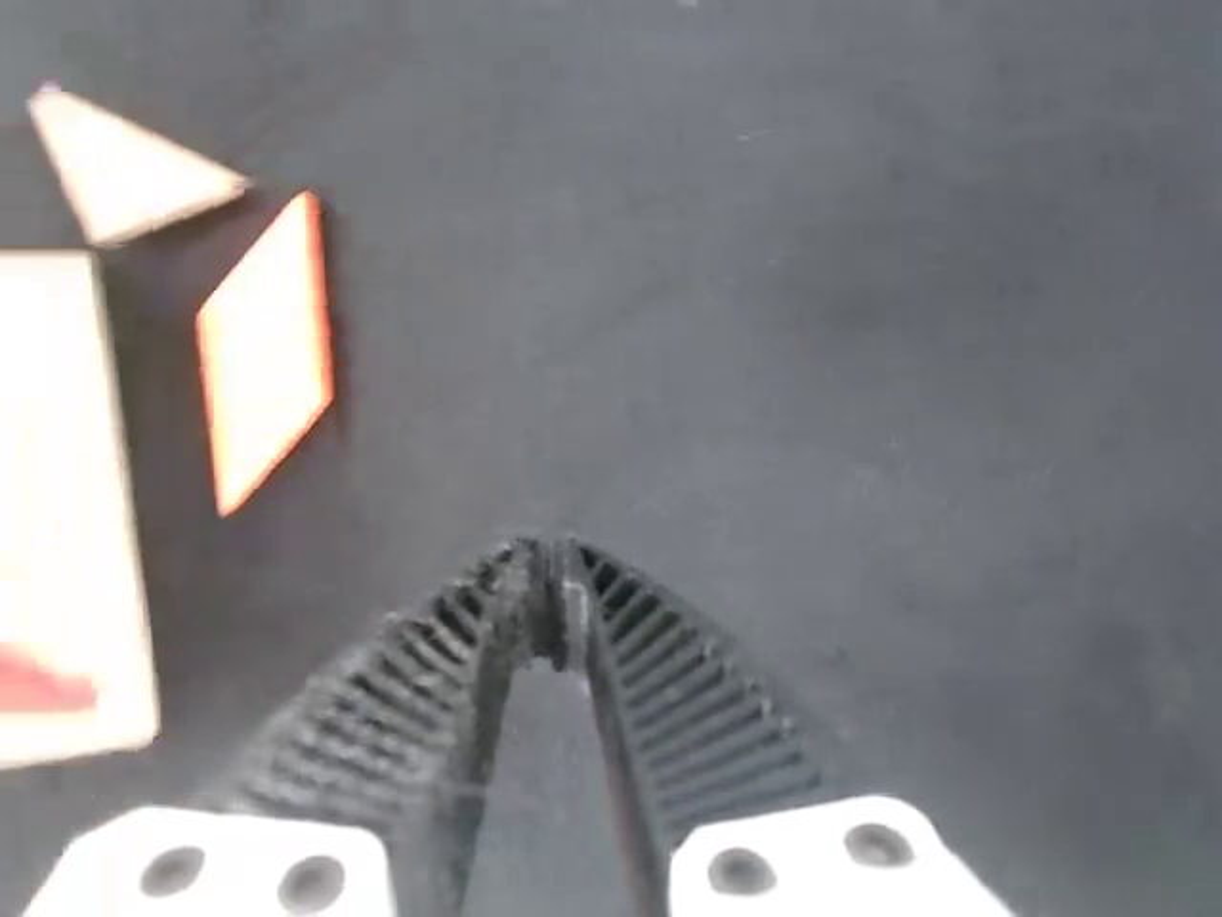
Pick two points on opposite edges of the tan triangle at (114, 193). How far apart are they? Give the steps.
Actual size ≈ 3.0 cm
Endpoints: (90, 244), (145, 129)
Size in the image = √((145 − 90)² + (244 − 129)²) = 127 px
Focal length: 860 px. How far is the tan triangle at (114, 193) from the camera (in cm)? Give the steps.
Distance from the camera = focal length × actual size / size in the image = 860 × 3.0 / 127 = 20.3 cm
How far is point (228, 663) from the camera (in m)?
0.219
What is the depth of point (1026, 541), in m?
0.213
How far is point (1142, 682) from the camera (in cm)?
21.7
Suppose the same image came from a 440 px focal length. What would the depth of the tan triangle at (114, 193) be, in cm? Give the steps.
Distance from the camera = focal length × actual size / size in the image = 440 × 3.0 / 127 = 10.4 cm
